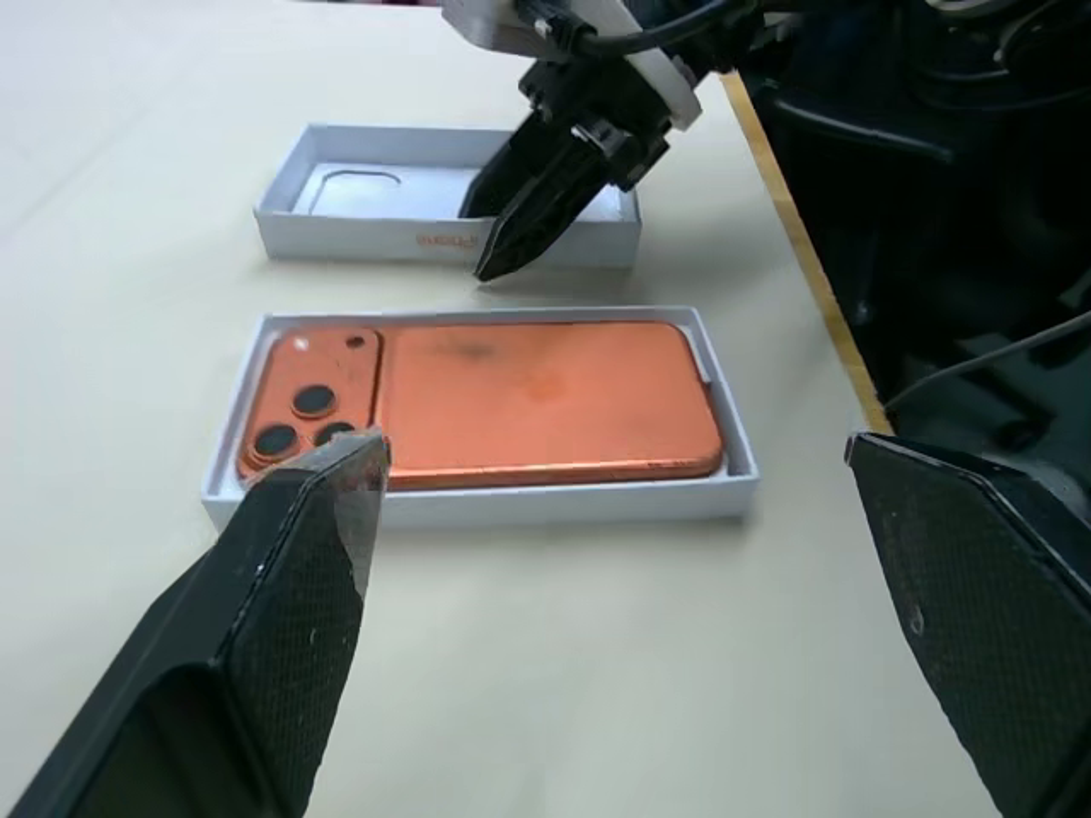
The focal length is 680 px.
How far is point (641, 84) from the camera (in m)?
0.251
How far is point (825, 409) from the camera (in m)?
0.254
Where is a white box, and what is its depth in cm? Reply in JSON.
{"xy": [718, 495], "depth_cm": 21.3}
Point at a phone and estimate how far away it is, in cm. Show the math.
Position in the image: (592, 401)
Opposite edges: (250, 408), (707, 403)
Apparent size = sqrt((707 - 250)^2 + (408 - 403)^2) = 457 px
Real size: about 15.7 cm
Depth = focal length * real size / apparent size = 680 * 15.7 / 457 = 23.4 cm
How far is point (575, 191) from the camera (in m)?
0.273
